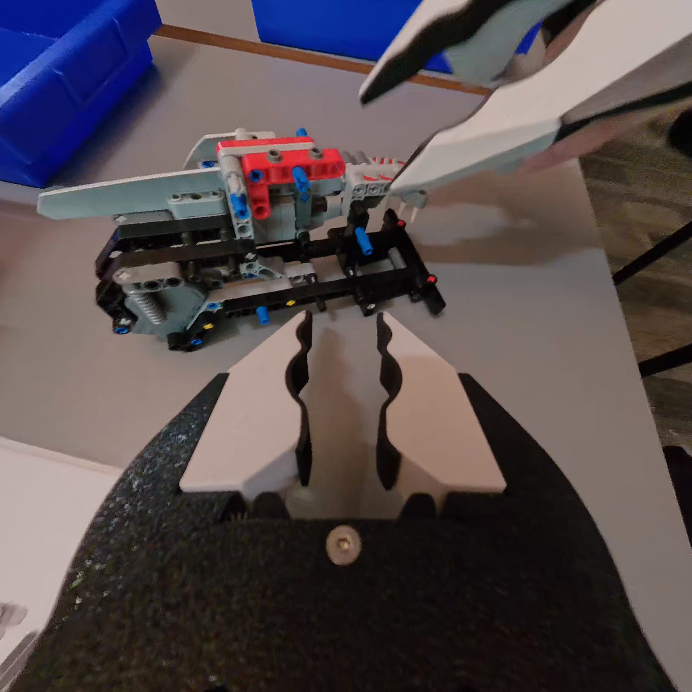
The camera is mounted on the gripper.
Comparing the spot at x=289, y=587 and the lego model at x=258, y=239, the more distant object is the lego model at x=258, y=239.
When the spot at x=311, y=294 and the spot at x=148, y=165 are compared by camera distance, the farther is the spot at x=148, y=165.
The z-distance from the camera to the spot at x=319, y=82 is 11.7 inches.
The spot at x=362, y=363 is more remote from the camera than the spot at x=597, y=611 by 5.2 inches.
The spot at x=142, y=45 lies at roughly 10.3 inches from the camera.
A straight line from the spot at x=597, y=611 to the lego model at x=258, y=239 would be 6.2 inches long.
